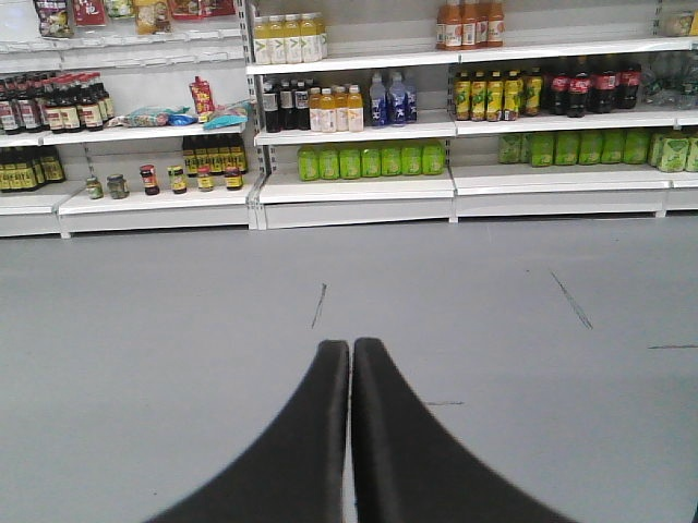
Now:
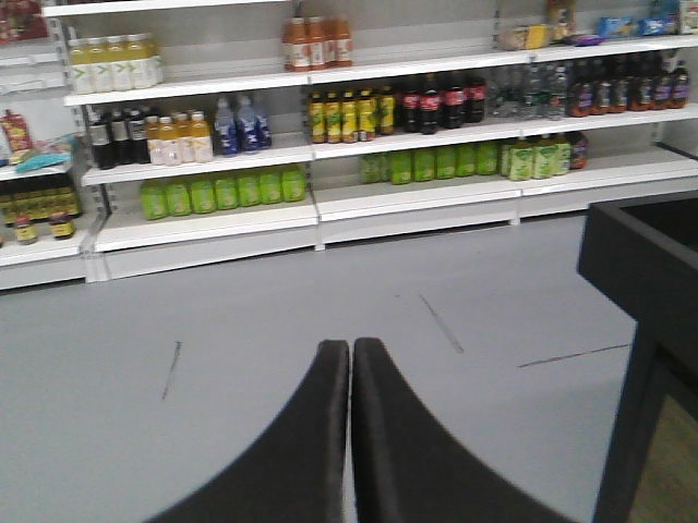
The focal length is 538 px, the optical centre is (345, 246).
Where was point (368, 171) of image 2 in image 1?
[507, 151]
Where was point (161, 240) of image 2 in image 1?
[313, 198]
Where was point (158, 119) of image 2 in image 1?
[320, 90]
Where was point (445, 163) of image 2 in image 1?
[589, 149]
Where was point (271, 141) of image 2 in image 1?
[416, 116]
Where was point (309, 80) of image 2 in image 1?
[459, 58]
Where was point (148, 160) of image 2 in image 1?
[308, 127]
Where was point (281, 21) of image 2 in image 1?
[437, 3]
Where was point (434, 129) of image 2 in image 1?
[581, 112]
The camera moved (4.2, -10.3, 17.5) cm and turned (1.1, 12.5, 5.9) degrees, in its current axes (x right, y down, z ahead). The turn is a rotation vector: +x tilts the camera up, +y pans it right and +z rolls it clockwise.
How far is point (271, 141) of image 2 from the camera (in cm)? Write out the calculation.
Match in image 1: (416, 116)
Lens distortion: small
With the camera's turn undone = (416, 116) rotated by (-1.1, -12.5, -5.9) degrees = (285, 127)
Disparity in x = 285 - 271 = 14 px
Pixels from centre = 285 - 345 = -60 px
Depth = (focal length × move right - pixels from centre × move ahead) / disparity = (538 × 4.2 - (-60) × 17.5) / 14 = (2259.6 - (-1050)) / 14 = 3309.6 / 14 = 236.4 cm
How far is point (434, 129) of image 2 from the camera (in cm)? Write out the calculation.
Match in image 1: (581, 112)
Lens distortion: small
With the camera's turn undone = (581, 112) rotated by (-1.1, -12.5, -5.9) degrees = (438, 115)
Disparity in y = 115 - 129 = -14 px
Pixels from centre = 115 - 246 = -131 px
Depth = (focal length × move down - pixels from centre × move ahead) / disparity = (538 × (-10.3) - (-131) × 17.5) / (-14) = (-5541.4 - (-2292.5)) / (-14) = -3248.9 / (-14) = 232.1 cm
